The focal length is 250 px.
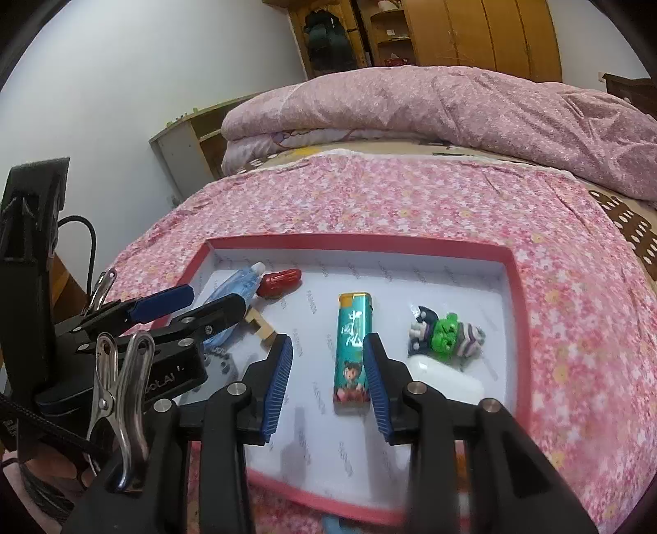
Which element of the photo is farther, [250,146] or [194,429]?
[250,146]

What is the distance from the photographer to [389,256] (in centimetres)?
19.0

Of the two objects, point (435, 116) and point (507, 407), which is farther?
point (435, 116)

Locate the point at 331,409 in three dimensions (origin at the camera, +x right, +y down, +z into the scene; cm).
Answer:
(0.2, 8.4, 14.3)

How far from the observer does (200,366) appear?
9.3 cm

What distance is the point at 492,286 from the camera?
0.531 ft

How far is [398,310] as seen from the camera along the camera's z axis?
17.4cm

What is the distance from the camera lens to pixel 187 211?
1.383ft

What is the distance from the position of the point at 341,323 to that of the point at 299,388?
0.172 feet

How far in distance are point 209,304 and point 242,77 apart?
2.454m

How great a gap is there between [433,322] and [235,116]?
882 millimetres

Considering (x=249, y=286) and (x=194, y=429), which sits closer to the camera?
(x=194, y=429)

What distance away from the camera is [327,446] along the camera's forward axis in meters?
0.129

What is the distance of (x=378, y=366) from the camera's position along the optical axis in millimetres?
91

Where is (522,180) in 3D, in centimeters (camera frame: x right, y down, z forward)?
(30.4, -15.0, 29.0)

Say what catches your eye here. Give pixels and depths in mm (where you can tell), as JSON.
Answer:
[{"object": "wooden block", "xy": [259, 325], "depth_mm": 188}, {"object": "teal lighter", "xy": [352, 353], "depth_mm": 152}, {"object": "white case", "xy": [446, 380], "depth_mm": 118}, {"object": "red-rimmed tray", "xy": [520, 312], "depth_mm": 123}, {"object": "blue correction-tape dispenser", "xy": [234, 288]}]

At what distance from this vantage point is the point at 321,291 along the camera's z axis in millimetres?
202

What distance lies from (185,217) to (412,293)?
43.1cm
